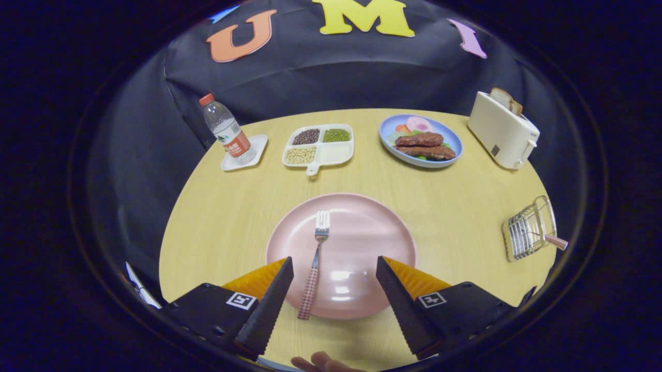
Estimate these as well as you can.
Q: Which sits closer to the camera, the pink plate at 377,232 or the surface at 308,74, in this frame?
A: the pink plate at 377,232
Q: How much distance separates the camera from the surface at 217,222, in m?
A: about 0.291 m
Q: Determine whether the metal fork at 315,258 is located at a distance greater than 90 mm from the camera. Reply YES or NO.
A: YES
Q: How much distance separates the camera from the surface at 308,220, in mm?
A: about 263 mm
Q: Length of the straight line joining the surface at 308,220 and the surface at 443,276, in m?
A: about 0.245 m
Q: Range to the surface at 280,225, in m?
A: about 0.241 m
